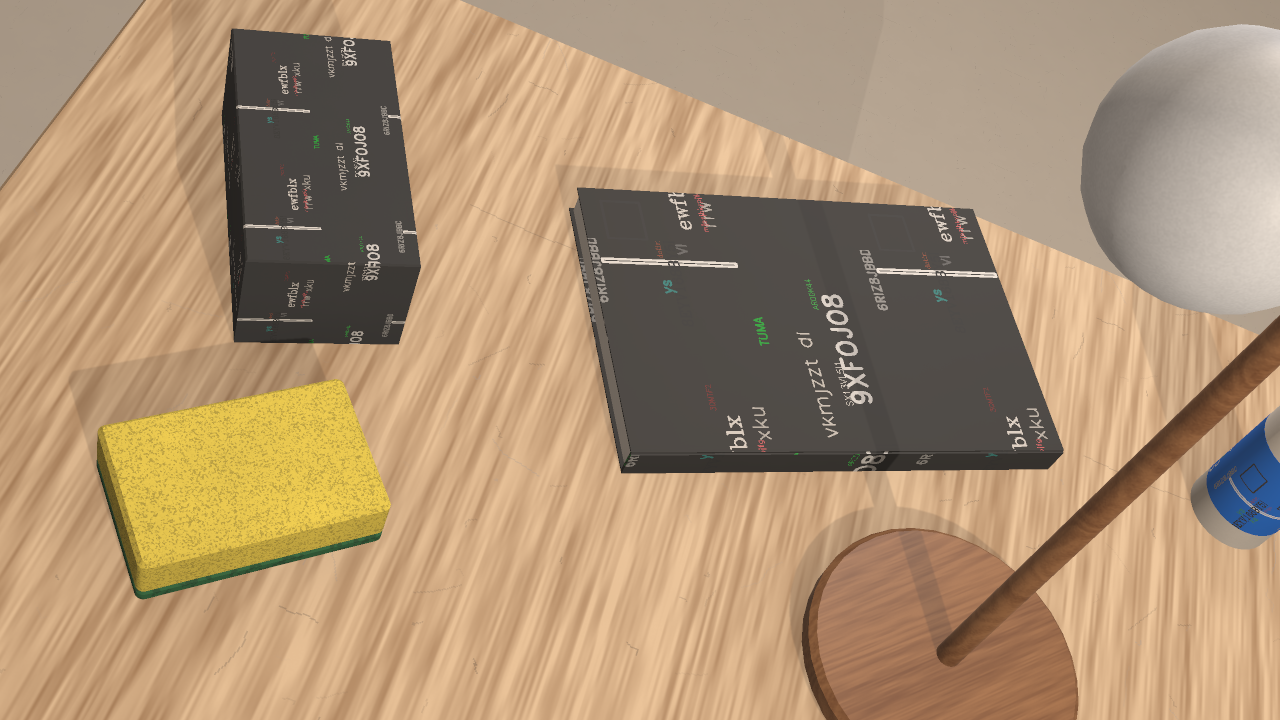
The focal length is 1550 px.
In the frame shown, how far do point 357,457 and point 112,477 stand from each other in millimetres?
98

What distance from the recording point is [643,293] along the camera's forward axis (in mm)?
768

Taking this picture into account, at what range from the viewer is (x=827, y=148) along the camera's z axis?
2.27 metres

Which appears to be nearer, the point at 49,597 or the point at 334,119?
the point at 49,597

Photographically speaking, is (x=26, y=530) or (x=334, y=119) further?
(x=334, y=119)

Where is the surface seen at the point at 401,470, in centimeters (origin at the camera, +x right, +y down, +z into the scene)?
(-10.6, 4.9, 69.2)

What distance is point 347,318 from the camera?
704 mm

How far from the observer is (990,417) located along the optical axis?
0.79 m

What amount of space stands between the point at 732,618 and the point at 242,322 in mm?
256

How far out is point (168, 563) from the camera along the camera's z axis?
60.6 centimetres

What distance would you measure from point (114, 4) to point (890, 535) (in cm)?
162.1

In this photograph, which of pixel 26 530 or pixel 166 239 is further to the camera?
pixel 166 239

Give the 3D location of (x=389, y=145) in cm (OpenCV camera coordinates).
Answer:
(-11.6, -9.9, 71.7)

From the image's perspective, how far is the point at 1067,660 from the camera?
2.362 feet

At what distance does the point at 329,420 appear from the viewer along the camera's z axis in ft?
2.17

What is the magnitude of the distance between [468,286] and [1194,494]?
394 millimetres

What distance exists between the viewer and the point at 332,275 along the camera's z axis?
676mm
